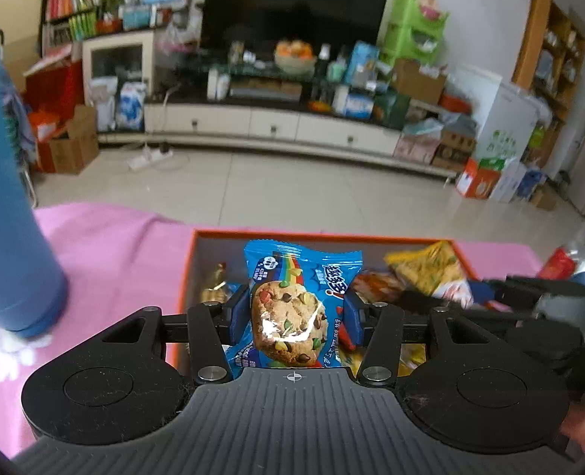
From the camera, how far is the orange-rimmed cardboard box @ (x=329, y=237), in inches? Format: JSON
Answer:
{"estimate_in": 10.3}
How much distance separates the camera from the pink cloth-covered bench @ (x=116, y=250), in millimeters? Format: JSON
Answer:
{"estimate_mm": 325}
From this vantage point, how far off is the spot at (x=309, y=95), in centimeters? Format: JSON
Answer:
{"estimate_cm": 134.7}
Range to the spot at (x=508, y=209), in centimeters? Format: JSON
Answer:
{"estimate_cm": 162.0}
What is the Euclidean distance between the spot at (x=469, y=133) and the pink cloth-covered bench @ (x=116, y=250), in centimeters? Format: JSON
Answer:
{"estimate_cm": 176.5}
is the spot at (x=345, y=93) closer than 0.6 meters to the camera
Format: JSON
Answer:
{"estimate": false}
